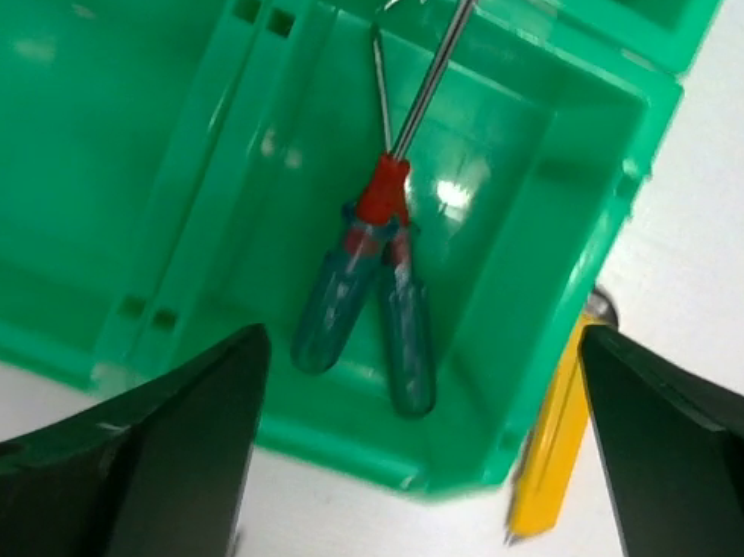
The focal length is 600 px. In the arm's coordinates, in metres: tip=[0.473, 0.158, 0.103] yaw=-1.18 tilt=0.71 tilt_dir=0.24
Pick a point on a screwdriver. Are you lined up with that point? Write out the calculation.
Screwdriver: at (351, 267)
Going straight down, the gripper lands at: (396, 271)
Offset right in the image ≈ -0.018 m
Offset up in the image ≈ 0.007 m
Image right, in the arm's axes = (cos(yaw), sin(yaw)) = (cos(-1.18), sin(-1.18)) = (0.381, -0.925)
Image up, in the arm's axes = (-sin(yaw), cos(yaw)) = (0.925, 0.381)
Move = offset right × image right + offset up × image up = -0.018 × (0.381, -0.925) + 0.007 × (0.925, 0.381) = (0.000, 0.019) m
New position = tip + move = (0.473, 0.158) + (0.000, 0.019) = (0.473, 0.177) m
Length of the move = √(0.000² + 0.019²) = 0.019 m
Lined up (within 0.02 m)? 0.019 < 0.02, so yes
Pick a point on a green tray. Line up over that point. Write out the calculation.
Green tray: at (542, 128)
Going straight down, the gripper lands at: (396, 271)
Offset right in the image ≈ 0.062 m
Offset up in the image ≈ 0.057 m
Image right, in the arm's axes = (cos(yaw), sin(yaw)) = (cos(-1.18), sin(-1.18)) = (0.381, -0.925)
Image up, in the arm's axes = (-sin(yaw), cos(yaw)) = (0.925, 0.381)
Move = offset right × image right + offset up × image up = 0.062 × (0.381, -0.925) + 0.057 × (0.925, 0.381) = (0.076, -0.036) m
New position = tip + move = (0.473, 0.158) + (0.076, -0.036) = (0.549, 0.122) m
Length of the move = √(0.076² + (-0.036)²) = 0.084 m
Lined up before moving (within 0.02 m)? 0.084 ≥ 0.02, so no
